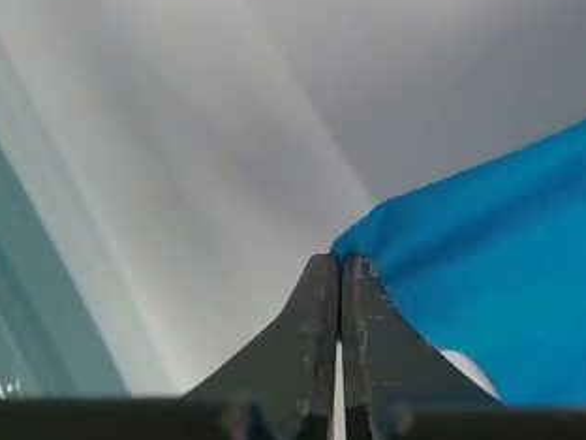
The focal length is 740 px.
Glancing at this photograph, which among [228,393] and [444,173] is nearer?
[228,393]

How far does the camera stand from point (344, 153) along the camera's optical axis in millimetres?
274

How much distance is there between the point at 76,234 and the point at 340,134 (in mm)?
117

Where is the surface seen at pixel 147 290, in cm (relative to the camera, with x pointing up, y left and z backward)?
(-2.8, 5.8, -30.4)

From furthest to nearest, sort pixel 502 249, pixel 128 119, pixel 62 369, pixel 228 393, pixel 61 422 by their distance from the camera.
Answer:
pixel 128 119 → pixel 502 249 → pixel 62 369 → pixel 228 393 → pixel 61 422

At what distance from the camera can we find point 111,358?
0.312m

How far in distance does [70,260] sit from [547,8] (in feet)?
0.688

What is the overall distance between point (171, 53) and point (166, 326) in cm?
10.9

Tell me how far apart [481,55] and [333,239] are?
0.289 ft

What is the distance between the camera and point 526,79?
0.833ft

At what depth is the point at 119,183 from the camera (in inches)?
11.68

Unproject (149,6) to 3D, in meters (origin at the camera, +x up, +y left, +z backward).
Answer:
(0.081, 0.054, -0.279)

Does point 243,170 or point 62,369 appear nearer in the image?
point 62,369

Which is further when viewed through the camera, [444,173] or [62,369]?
[444,173]

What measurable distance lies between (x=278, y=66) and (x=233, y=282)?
0.087 m

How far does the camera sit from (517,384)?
0.281 meters

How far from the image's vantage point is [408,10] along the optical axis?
0.258 metres

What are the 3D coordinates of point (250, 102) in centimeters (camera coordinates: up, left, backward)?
(4.4, 1.6, -27.8)

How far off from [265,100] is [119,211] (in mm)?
76

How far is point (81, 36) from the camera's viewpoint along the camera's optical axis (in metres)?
0.287

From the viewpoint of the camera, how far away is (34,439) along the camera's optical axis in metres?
0.035

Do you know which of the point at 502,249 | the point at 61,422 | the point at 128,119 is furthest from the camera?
the point at 128,119

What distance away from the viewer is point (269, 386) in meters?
0.084
